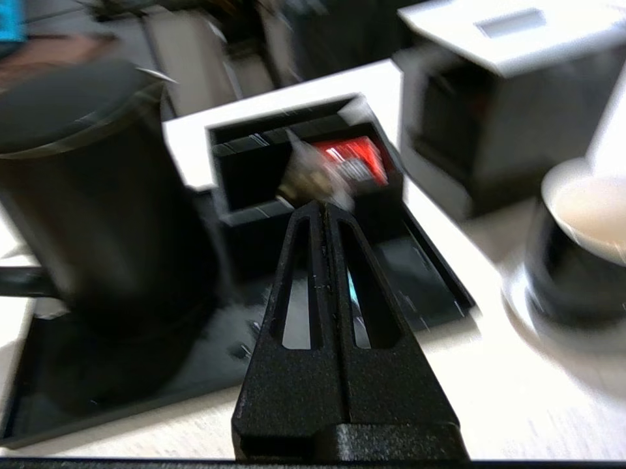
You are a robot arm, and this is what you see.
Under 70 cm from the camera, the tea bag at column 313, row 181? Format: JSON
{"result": true}
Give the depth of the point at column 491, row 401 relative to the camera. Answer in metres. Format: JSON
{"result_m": 0.288}
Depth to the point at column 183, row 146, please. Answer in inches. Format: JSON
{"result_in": 21.6}
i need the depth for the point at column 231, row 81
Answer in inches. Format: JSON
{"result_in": 59.1}
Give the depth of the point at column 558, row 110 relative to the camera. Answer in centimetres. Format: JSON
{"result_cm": 34.2}
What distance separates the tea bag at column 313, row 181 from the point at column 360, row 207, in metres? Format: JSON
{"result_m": 0.051}
